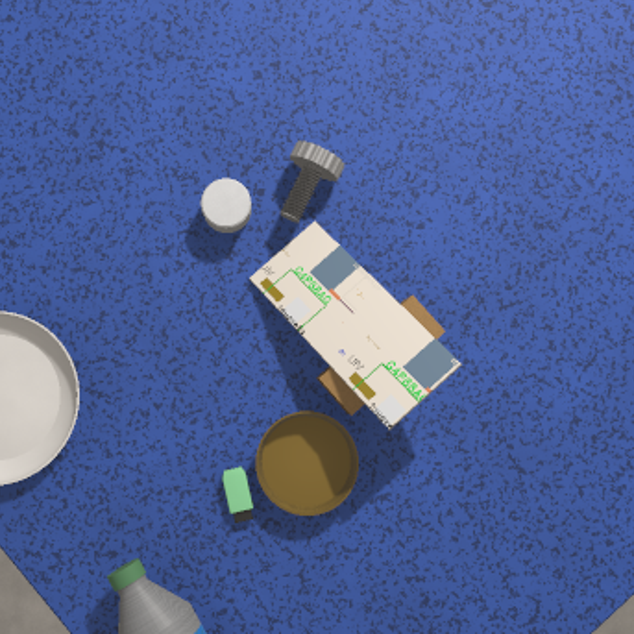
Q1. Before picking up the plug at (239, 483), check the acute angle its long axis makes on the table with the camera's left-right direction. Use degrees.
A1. 77

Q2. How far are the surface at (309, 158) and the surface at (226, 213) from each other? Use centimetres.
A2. 8.7

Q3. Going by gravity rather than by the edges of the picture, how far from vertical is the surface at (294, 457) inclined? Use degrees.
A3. 90

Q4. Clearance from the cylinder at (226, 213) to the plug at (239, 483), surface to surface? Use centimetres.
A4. 21.0

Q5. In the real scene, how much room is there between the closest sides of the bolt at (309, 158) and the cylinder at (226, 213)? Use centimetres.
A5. 2.6

